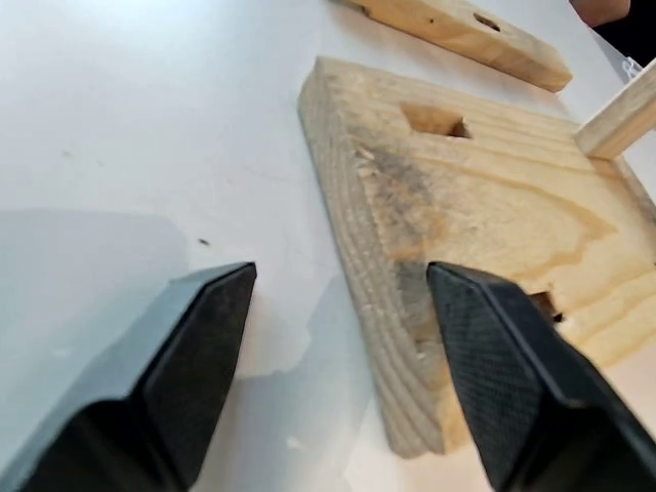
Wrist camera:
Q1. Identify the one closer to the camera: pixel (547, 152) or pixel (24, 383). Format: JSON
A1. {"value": "pixel (24, 383)"}

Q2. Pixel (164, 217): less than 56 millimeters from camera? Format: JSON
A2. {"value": false}

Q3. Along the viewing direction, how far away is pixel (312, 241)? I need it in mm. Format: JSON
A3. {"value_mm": 116}

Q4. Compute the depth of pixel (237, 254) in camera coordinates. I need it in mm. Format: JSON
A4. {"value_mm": 101}

